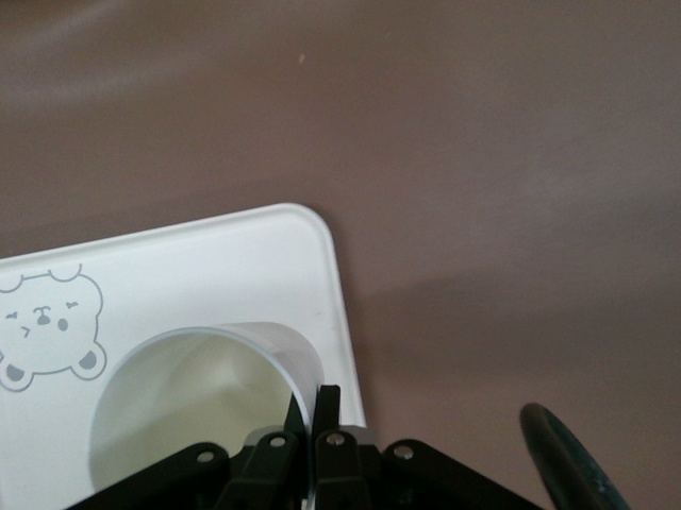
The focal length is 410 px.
straight-line distance the surface at (182, 72) to the surface at (500, 50) (inches) ... 9.2
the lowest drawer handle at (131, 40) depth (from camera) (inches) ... Not visible.
camera depth of the tray at (213, 267) (inches) ... 12.0
